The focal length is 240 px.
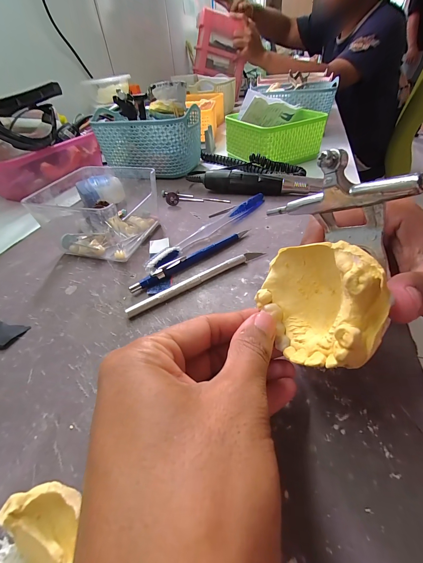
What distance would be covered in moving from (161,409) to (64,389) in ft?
0.381

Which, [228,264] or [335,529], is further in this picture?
[228,264]

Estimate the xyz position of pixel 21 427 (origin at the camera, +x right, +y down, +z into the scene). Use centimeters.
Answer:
(-10.9, 8.4, 14.0)

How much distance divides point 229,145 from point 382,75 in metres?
1.038

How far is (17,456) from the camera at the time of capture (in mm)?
129

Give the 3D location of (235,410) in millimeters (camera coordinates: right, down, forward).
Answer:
(7, 40, 76)

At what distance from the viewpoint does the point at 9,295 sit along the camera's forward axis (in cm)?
22.3

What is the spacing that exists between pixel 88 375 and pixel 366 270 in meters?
0.170

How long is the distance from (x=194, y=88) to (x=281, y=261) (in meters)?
0.774

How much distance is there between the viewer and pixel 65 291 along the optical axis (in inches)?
8.75

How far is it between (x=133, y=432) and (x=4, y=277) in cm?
25.8

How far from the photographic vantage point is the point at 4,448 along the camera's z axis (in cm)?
13.3

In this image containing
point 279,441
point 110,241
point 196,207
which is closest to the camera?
point 279,441

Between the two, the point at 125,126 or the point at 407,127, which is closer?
the point at 125,126

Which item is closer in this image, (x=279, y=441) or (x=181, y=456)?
(x=181, y=456)

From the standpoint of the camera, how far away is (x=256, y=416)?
0.076 meters

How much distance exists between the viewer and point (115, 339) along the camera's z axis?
0.179 meters

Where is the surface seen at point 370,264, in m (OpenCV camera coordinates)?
(0.064, -0.007, 0.098)

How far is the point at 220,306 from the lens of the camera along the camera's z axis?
195 mm

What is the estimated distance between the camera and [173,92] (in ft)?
1.191

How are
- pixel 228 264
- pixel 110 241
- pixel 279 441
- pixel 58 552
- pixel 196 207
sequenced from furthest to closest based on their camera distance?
pixel 196 207
pixel 110 241
pixel 228 264
pixel 279 441
pixel 58 552

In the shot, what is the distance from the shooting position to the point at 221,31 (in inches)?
32.56

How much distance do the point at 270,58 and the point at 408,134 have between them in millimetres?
855
